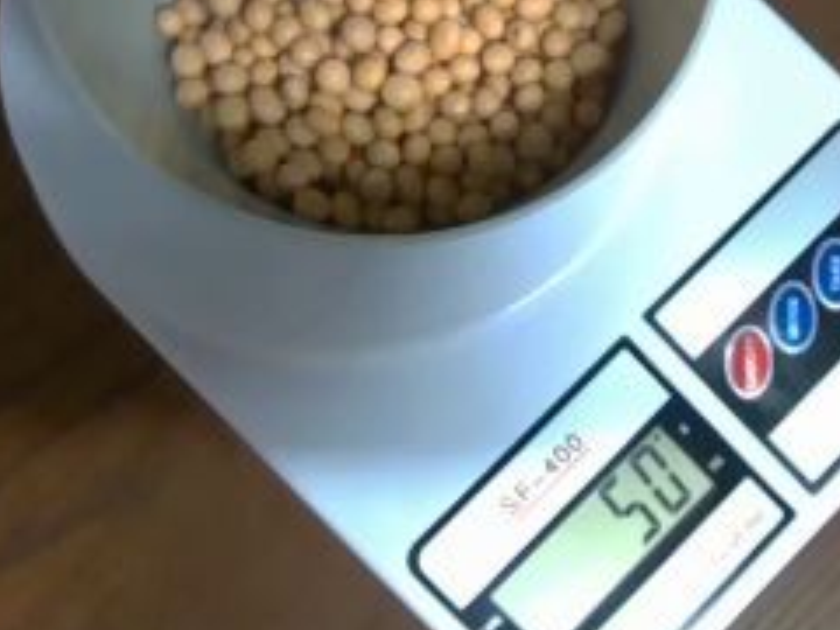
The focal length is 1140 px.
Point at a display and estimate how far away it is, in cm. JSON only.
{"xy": [659, 484], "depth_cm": 24.8}
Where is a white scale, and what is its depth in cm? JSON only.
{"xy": [575, 467], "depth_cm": 24.6}
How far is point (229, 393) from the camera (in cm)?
23.6
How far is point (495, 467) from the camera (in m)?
0.24
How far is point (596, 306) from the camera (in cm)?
24.9
